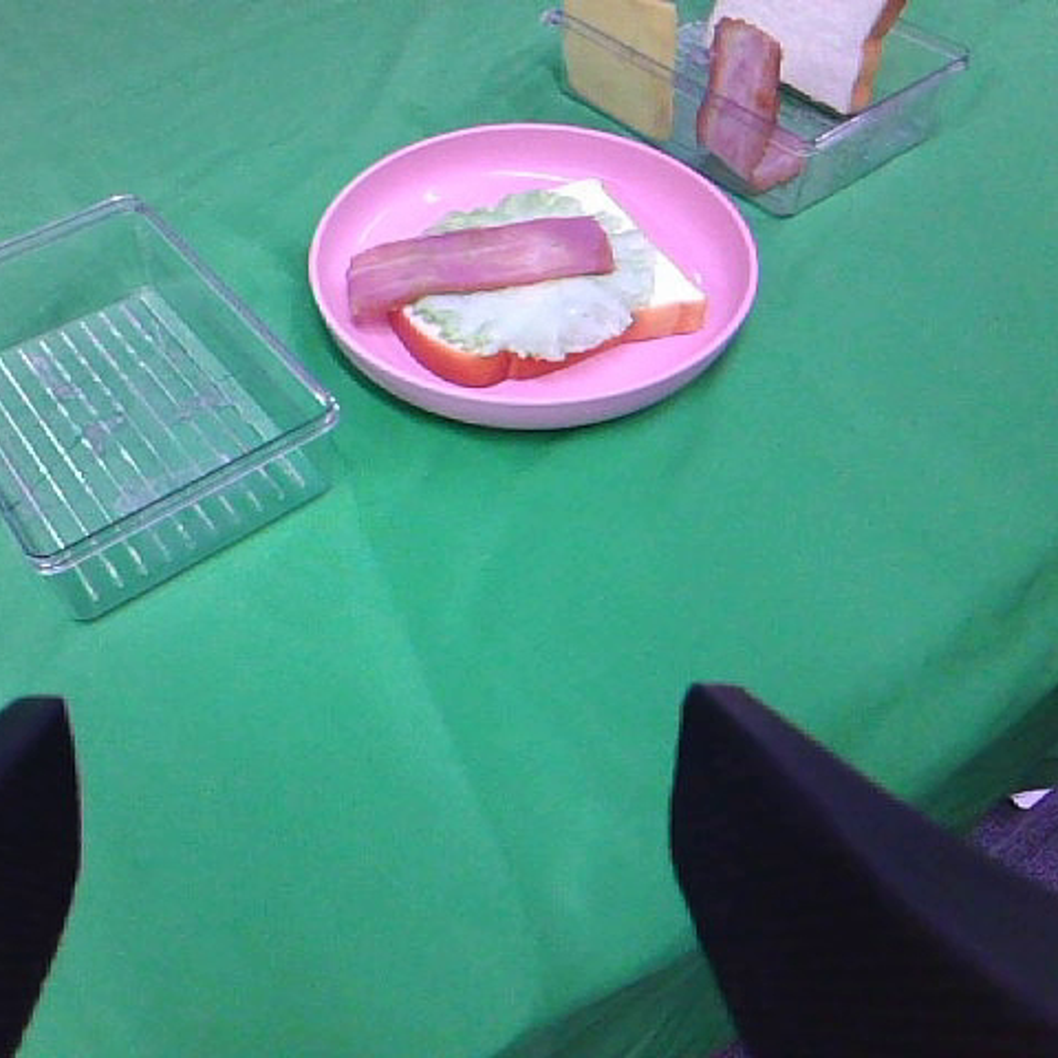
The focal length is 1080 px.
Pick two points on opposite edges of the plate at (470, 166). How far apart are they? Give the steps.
True size: about 20.8 cm
Opposite edges: (309, 276), (757, 276)
Size in pixels = 757 - 309 = 448 px
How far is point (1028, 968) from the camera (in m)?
0.067
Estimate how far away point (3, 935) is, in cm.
9.9
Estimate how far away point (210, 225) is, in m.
0.597
